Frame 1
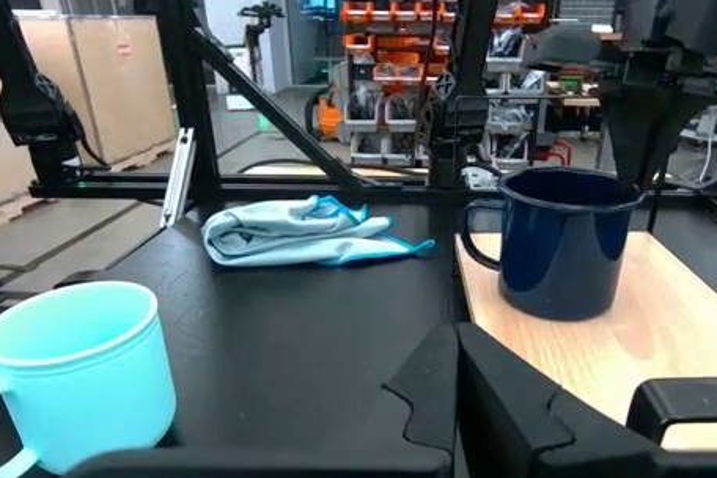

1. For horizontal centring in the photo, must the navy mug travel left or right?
left
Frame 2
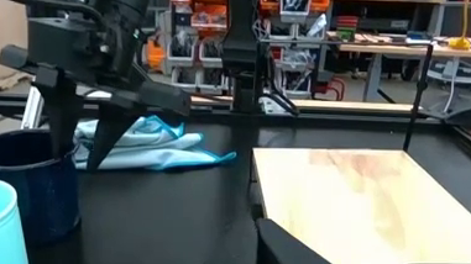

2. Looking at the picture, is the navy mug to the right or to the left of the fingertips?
left
